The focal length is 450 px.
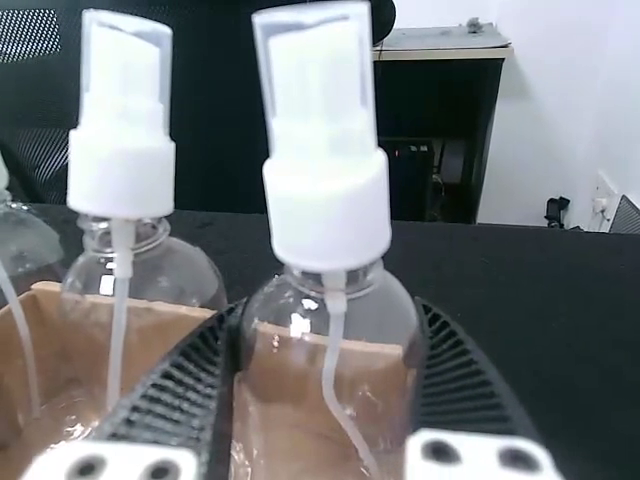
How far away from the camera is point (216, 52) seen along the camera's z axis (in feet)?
1.521

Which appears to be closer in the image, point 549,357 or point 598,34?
point 549,357

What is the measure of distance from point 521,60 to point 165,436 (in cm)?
155.1

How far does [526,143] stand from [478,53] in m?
0.324

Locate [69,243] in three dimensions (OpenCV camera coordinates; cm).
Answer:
(-16.1, 0.5, 30.0)

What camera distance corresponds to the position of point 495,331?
8.36 inches

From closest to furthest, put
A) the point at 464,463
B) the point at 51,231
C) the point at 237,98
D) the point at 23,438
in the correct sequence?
1. the point at 464,463
2. the point at 23,438
3. the point at 51,231
4. the point at 237,98

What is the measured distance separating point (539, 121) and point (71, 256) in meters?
1.427

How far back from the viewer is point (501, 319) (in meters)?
0.218

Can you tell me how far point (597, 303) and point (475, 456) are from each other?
186 mm

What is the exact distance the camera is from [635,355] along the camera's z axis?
19.5 centimetres

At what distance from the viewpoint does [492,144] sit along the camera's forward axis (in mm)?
1483

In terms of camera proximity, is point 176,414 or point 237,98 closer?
point 176,414

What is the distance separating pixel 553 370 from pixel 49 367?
0.686 feet

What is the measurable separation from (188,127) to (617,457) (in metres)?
0.466

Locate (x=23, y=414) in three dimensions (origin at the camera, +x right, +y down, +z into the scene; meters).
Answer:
(-0.116, 0.071, 0.181)

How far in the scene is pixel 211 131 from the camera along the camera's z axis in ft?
1.683

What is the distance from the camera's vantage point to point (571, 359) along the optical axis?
0.196 m

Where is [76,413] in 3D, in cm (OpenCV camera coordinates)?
(-9.5, 7.1, 18.2)

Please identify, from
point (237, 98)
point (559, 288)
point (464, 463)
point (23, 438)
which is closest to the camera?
point (464, 463)

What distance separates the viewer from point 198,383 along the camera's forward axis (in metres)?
0.095

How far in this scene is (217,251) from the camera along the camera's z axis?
0.921 feet
